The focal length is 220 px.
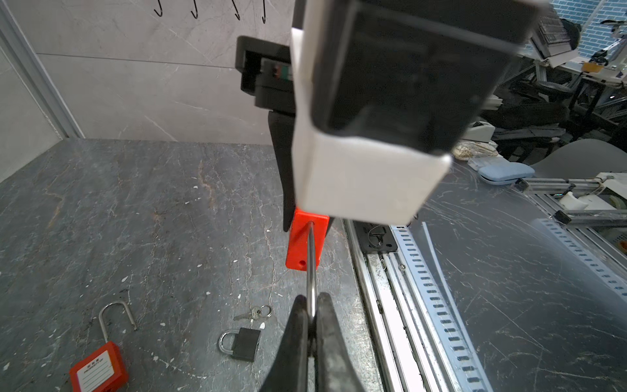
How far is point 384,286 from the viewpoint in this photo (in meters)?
0.369

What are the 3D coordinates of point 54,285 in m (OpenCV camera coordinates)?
(-0.379, 0.137, 0.322)

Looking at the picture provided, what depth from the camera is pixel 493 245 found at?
1.475 ft

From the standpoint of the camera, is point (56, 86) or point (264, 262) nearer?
point (264, 262)

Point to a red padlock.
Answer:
[298, 246]

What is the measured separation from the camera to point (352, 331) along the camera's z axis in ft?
1.035

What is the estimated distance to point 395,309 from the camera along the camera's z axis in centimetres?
34.4

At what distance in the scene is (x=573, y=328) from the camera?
345mm

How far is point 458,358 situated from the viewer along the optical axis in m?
0.301

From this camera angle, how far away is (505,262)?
1.389 ft

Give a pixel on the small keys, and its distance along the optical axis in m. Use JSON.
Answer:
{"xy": [254, 313], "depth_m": 0.319}

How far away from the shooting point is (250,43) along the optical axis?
0.102m

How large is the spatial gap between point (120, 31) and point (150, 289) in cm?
55.8

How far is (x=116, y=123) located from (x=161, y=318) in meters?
0.596

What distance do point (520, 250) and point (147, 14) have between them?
0.944 metres

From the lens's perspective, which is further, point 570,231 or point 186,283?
point 570,231

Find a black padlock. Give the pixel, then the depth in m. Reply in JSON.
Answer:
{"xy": [242, 342], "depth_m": 0.285}

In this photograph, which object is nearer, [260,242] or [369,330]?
[369,330]

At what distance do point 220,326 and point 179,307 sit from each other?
6.8 centimetres

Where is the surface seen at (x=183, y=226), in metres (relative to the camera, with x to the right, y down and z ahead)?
(-0.247, 0.072, 0.419)
